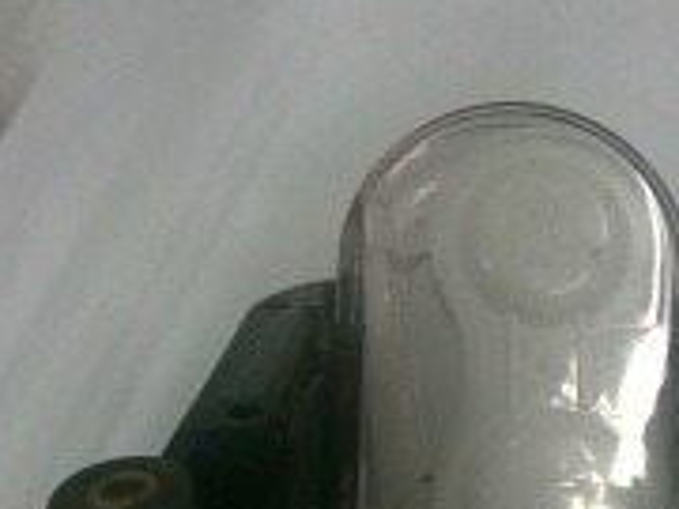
I'm checking: pixel [156, 92] further than 100 millimetres from the camera? Yes or no? Yes
I need the actual distance from pixel [156, 92] to pixel [9, 209], not the on-screen one. Roughly is fine. Tell me briefly. About 44 millimetres, straight-line.
What's the length of the vector from pixel [201, 303] to pixel [247, 43]? Roughly is fine. Tell me briefly. About 64 millimetres.
Distance of pixel [9, 209] from the lens? Roughly is fine. Tell me briefly. Depth: 200 millimetres.
what is distance between pixel [209, 360] and pixel [50, 262]
Roughly is fine. Tell me briefly. Roughly 46 millimetres.
